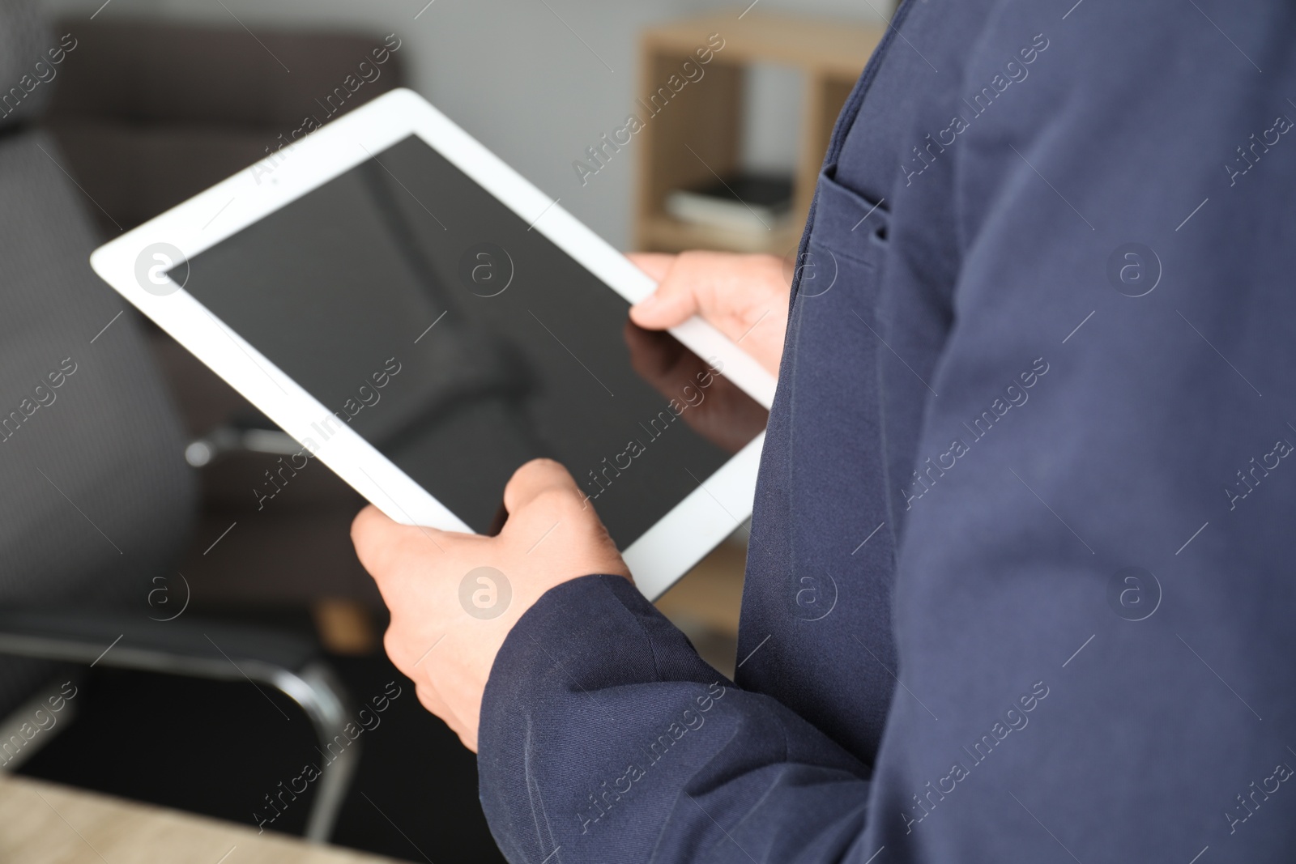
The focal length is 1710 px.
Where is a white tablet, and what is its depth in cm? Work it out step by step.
Position in the image: (454, 338)
Opposite edges: (174, 209), (755, 478)
Size in pixels = √((755 - 174)² + (478 - 209)²) = 640 px
Real size ≈ 21.5 cm
Distance = focal length × real size / size in pixels = 1710 × 21.5 / 640 = 57.4 cm
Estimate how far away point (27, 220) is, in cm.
83.7
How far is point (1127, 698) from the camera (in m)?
0.371
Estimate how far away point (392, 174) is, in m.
0.610
